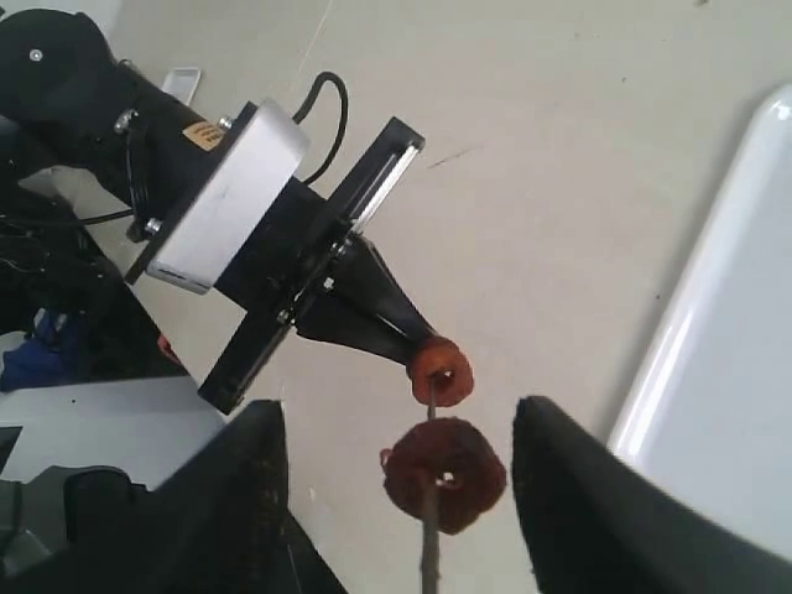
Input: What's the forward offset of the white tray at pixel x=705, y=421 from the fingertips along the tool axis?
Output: About 17.7 centimetres along the axis.
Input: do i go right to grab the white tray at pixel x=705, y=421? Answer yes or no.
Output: yes
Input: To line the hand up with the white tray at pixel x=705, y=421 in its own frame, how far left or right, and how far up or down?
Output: You'd move 16.7 centimetres right and 11.5 centimetres down.
